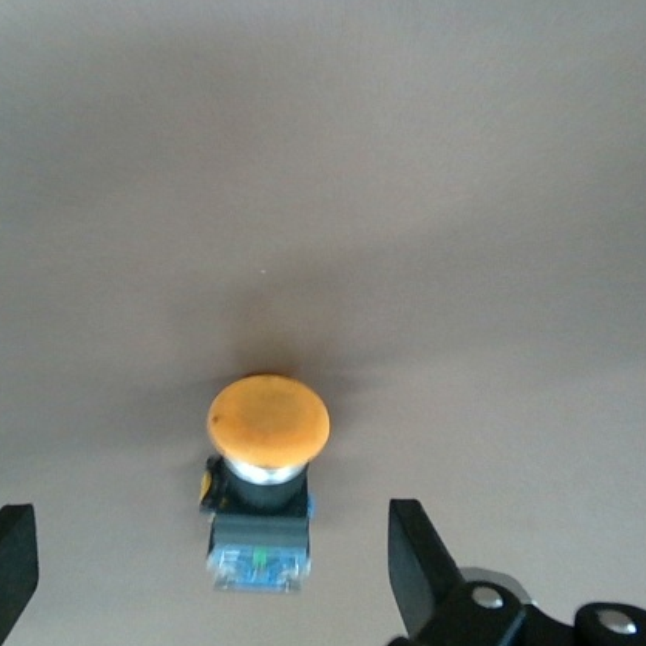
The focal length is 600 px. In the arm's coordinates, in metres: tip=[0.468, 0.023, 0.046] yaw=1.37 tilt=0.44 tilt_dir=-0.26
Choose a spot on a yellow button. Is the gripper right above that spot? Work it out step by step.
Yellow button: pixel (268, 421)
Where the gripper would land: (222, 447)
Gap right in the image ≈ 0.014 m
Gap up in the image ≈ 0.005 m
Image right, in the arm's axes = (cos(yaw), sin(yaw)) = (cos(1.37), sin(1.37)) = (0.199, 0.980)
Image up, in the arm's axes = (-sin(yaw), cos(yaw)) = (-0.980, 0.199)
Move = gap right · image right + gap up · image up = 0.014 · (0.199, 0.980) + 0.005 · (-0.980, 0.199) = (-0.002, 0.015) m
New position = tip + move = (0.468, 0.023) + (-0.002, 0.015) = (0.466, 0.038) m
Length of the move = √((-0.002)² + 0.015²) = 0.015 m
Lined up (within 0.02 m)? 0.015 < 0.02, so yes
